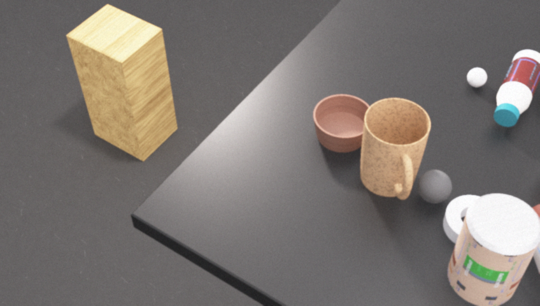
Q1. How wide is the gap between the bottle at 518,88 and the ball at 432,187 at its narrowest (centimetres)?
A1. 13.2

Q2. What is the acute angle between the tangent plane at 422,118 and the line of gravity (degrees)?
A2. 1

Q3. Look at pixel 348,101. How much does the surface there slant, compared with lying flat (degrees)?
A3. 82

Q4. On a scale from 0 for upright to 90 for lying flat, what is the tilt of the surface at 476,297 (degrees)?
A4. 0

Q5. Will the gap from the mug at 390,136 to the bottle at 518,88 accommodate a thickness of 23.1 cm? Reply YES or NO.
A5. NO

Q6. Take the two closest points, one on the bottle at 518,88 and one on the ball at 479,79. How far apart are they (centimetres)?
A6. 2.3

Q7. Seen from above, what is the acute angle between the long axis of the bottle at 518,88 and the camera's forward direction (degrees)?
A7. 29

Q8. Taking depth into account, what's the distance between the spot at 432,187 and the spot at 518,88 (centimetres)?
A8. 20.5

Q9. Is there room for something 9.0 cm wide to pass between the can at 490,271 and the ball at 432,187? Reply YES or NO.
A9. NO

